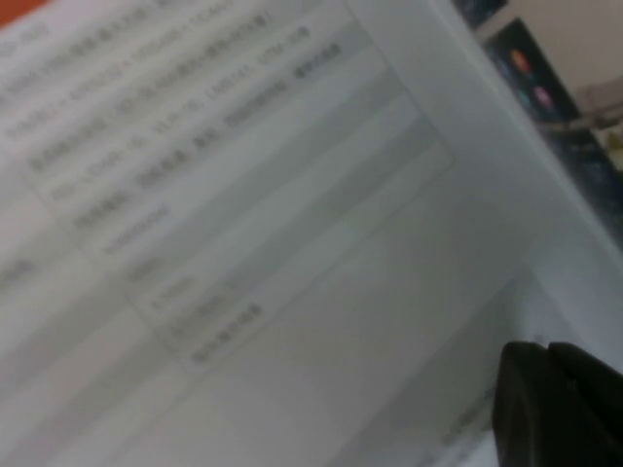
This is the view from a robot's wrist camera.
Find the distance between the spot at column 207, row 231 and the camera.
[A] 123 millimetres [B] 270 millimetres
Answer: A
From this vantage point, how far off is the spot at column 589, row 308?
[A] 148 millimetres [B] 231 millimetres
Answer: A
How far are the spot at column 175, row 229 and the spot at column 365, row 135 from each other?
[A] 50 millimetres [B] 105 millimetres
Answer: A
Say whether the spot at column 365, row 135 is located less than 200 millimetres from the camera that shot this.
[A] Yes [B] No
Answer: A
